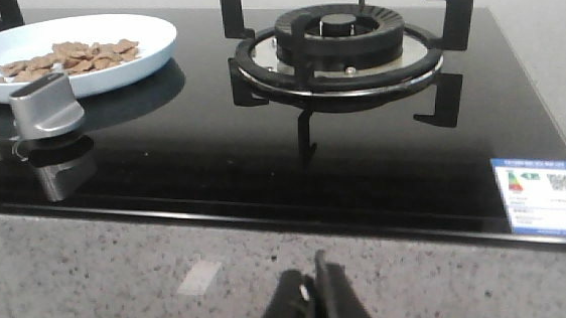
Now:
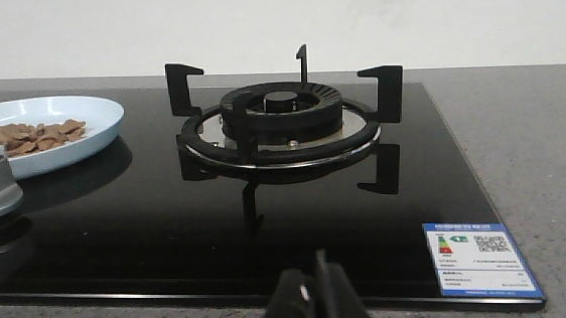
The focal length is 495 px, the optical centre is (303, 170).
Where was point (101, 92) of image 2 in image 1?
[155, 11]
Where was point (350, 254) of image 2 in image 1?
[413, 186]
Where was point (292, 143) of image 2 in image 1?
[349, 70]
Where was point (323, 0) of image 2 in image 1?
out of view
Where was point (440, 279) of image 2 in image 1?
[510, 216]
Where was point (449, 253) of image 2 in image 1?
[520, 190]
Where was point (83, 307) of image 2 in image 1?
[147, 224]
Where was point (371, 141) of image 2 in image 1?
[432, 70]
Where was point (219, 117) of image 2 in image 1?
[272, 40]
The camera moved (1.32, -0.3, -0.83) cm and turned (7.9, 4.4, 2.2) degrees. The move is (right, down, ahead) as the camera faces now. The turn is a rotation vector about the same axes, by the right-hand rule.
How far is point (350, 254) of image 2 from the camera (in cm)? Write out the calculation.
In image 1: (413, 186)
Lens distortion: small
Corrected for the turn = (413, 186) rotated by (-7.9, -4.4, -2.2) degrees = (377, 251)
Shift in x = 377 - 350 = 27 px
Pixels from centre = 377 - 303 = 74 px
Depth = (focal length · move right - pixels from centre · move ahead) / shift = (495 · 1.32 - 74 · (-0.83)) / 27 = (653.4 - (-61.42)) / 27 = 714.82 / 27 = 26.5 cm
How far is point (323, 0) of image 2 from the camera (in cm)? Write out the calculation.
In image 1: out of view, so can't triangulate
Depth by eye ≈ 67.4 cm
